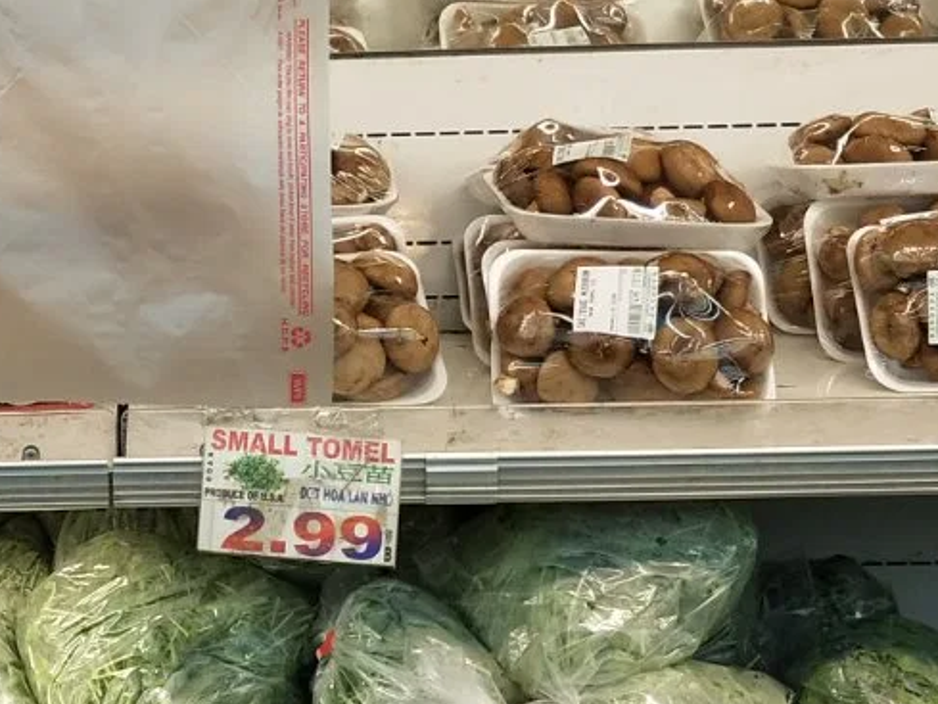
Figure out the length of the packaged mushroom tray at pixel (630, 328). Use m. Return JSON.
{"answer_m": 0.18}
